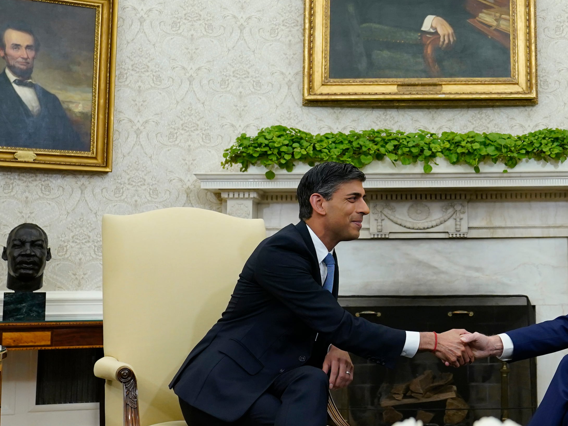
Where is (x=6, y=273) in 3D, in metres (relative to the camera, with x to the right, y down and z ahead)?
(-1.65, 0.36, 5.34)

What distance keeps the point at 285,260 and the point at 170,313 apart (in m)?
0.60

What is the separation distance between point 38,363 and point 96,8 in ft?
7.38

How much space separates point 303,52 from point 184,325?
2.71 meters

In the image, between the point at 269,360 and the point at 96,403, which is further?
the point at 96,403

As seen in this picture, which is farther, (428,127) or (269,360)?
(428,127)

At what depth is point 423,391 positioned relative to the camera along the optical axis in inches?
189

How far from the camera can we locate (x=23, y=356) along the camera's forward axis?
5.29m

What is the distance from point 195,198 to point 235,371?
272 centimetres

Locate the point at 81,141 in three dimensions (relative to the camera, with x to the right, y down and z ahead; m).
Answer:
(-1.24, -0.45, 5.42)

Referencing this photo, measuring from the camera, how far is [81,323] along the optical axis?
4749 millimetres

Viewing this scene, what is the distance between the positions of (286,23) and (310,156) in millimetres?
1102

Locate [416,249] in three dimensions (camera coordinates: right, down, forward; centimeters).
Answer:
(85, 23, 517)

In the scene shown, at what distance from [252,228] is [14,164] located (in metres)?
2.39

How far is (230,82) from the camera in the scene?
18.1 ft

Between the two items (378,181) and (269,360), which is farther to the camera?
(378,181)

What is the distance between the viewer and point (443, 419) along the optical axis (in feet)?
15.8

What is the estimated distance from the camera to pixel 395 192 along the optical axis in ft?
16.6

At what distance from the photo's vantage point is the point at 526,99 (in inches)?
203

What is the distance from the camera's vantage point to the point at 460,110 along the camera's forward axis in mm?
5306

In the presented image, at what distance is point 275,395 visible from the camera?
2.82 metres
